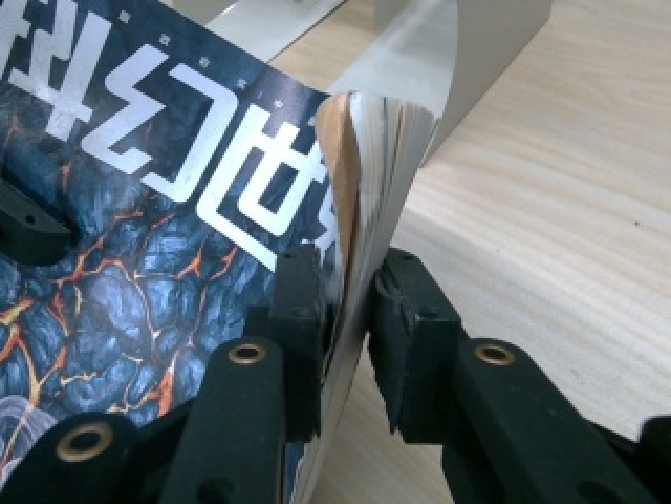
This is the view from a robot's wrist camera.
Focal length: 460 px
**Quick one: depth of the spot at pixel column 9, row 179?**
0.15 m

**In this picture, how far from the camera is the magazine near column 120, row 261?**
0.15 m

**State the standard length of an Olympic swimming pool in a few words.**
50 metres

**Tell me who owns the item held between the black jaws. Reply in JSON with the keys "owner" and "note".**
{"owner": null, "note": "The photo can't show who owns it."}

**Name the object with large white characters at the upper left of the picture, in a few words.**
A magazine with a dark cover

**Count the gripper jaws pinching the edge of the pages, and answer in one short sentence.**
There are two gripper jaws pinching the pages.

